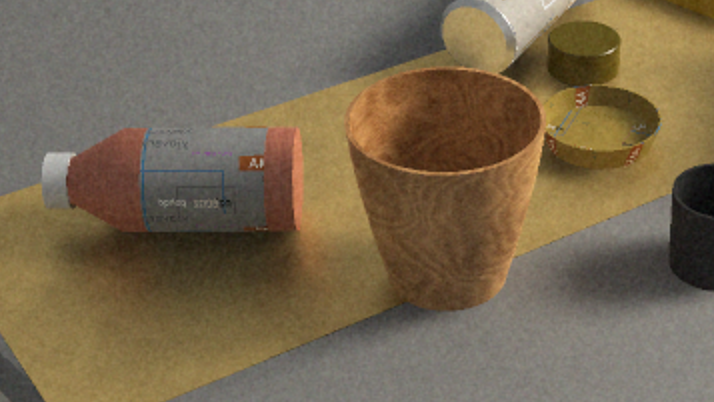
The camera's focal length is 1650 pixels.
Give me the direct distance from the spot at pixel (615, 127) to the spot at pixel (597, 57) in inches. roughly 2.2 in
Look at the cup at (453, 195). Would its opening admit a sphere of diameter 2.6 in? yes
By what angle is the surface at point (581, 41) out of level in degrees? roughly 0 degrees
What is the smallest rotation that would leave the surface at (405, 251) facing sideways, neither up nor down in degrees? roughly 13 degrees
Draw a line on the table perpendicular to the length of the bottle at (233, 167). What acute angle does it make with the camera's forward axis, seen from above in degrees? roughly 3 degrees
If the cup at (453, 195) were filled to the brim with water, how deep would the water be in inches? roughly 3.5 in
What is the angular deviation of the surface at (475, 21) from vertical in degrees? roughly 1 degree
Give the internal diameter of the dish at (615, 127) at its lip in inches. roughly 2.7 in
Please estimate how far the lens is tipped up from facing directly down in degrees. roughly 55 degrees
